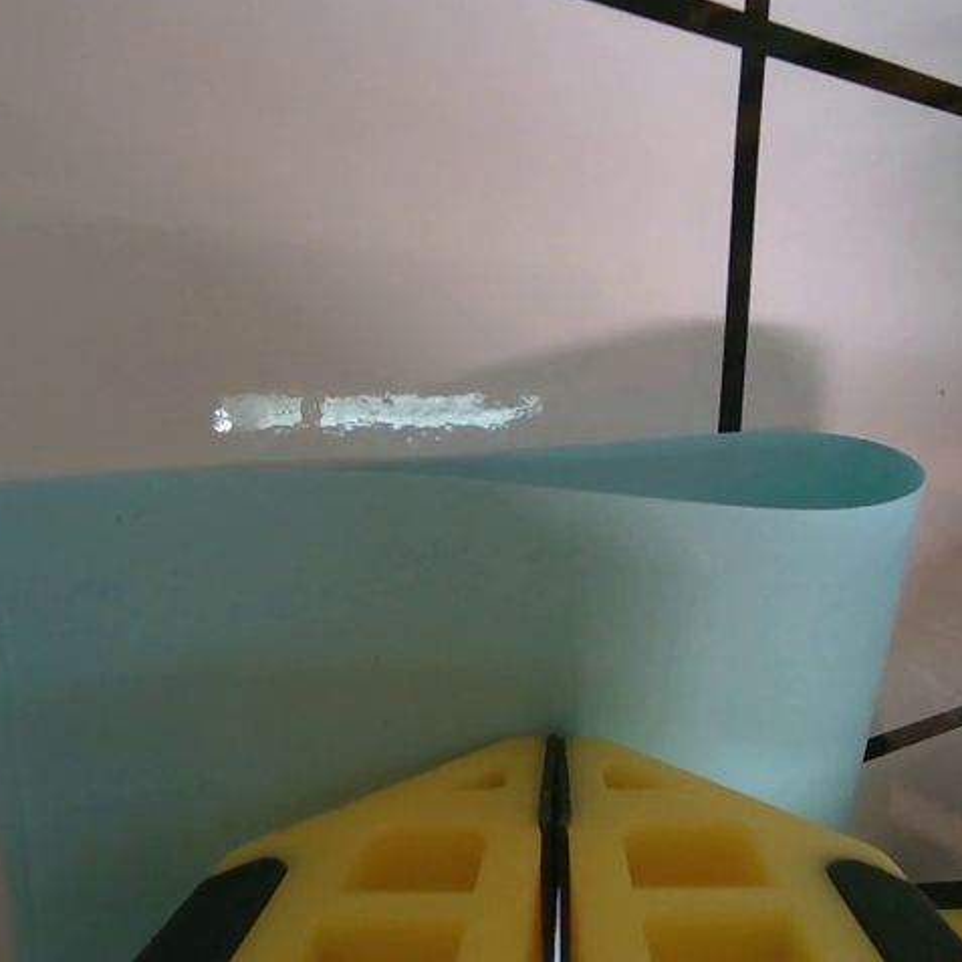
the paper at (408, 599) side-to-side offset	left by 0.015 m
